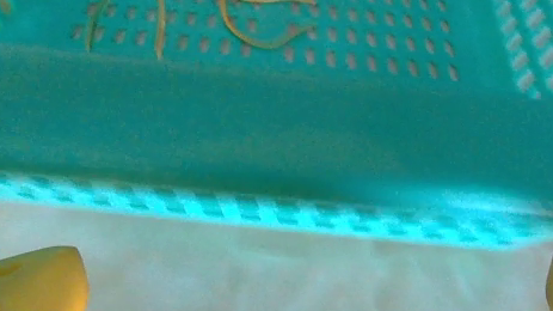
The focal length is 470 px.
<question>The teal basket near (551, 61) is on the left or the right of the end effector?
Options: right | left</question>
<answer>right</answer>
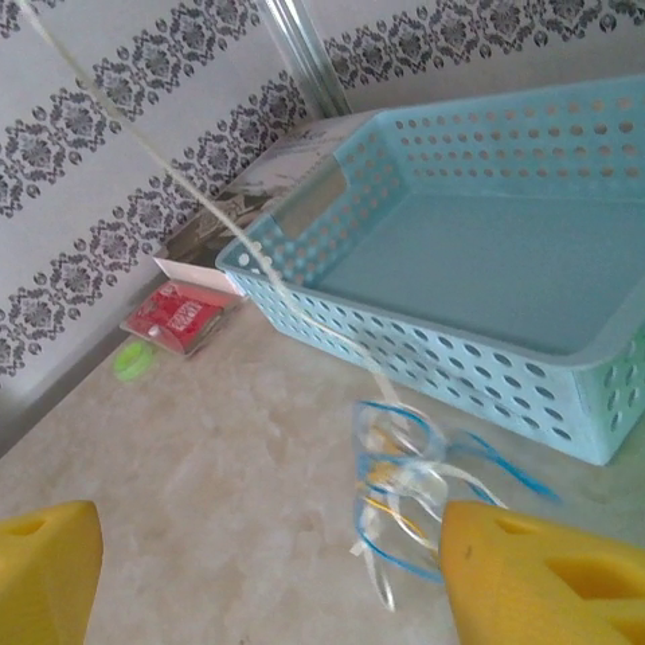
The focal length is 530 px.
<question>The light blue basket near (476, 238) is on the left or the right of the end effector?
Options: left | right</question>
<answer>right</answer>
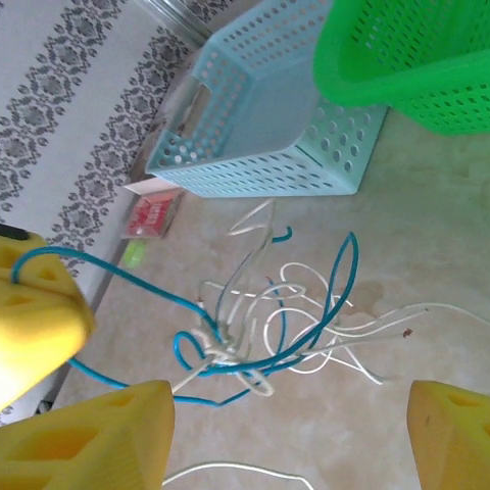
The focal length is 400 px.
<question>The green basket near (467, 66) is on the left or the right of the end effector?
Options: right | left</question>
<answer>right</answer>
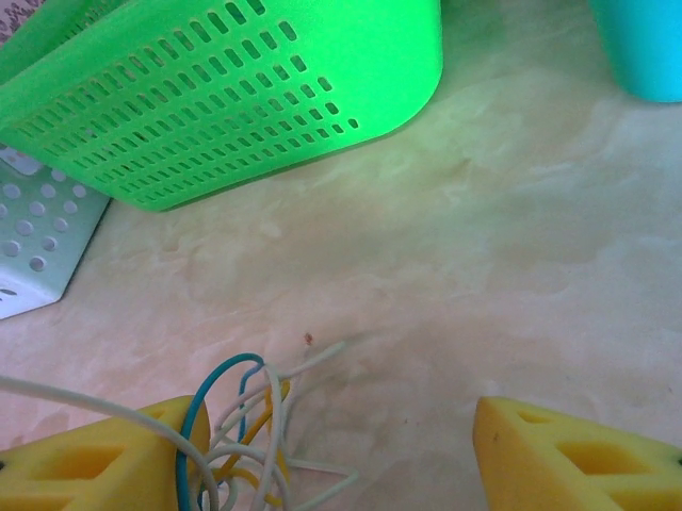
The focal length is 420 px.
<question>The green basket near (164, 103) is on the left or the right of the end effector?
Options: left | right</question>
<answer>left</answer>
